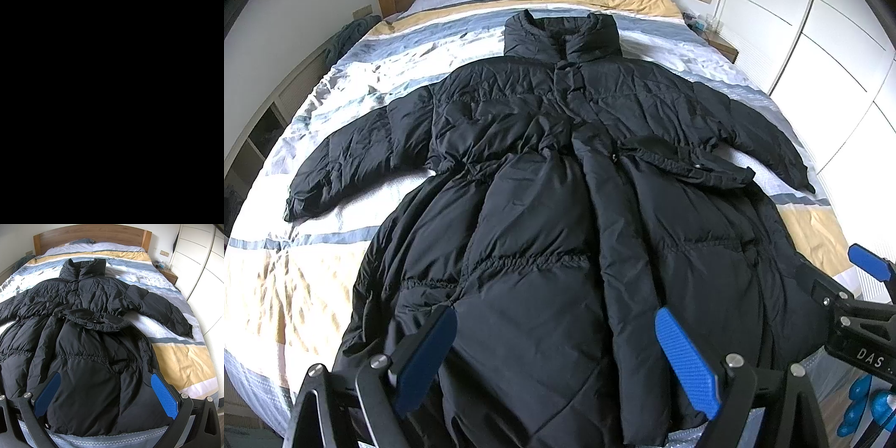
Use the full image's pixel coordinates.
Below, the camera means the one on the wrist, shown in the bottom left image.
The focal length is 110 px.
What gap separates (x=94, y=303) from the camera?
36.6cm

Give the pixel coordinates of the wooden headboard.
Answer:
[91, 236]

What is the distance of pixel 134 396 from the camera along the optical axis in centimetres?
20.1

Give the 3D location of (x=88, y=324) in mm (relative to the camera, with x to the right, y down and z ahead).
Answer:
(-61, -30, 272)

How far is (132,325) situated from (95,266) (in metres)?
0.453

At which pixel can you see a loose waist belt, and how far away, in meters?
(96,323), 0.281 meters

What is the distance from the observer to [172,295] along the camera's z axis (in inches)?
22.91

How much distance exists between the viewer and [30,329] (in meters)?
0.235

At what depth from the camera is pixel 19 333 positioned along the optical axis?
235mm

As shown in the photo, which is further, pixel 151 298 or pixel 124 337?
pixel 151 298

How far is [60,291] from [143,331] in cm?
41.2

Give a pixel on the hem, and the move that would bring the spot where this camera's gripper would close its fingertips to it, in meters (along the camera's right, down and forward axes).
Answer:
(103, 426), offset (-0.008, 0.132, 0.026)

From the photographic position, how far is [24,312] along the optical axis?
0.293 metres

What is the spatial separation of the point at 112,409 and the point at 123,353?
144mm

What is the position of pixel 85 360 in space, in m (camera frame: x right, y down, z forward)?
(-0.059, 0.054, 0.226)

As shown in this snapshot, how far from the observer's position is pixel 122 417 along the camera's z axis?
16.4 centimetres

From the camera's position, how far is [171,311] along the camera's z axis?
0.395m

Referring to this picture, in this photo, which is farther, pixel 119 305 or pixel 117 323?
pixel 119 305

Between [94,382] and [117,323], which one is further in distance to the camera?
[117,323]

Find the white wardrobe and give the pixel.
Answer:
(210,275)

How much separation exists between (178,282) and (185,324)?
141.0 cm
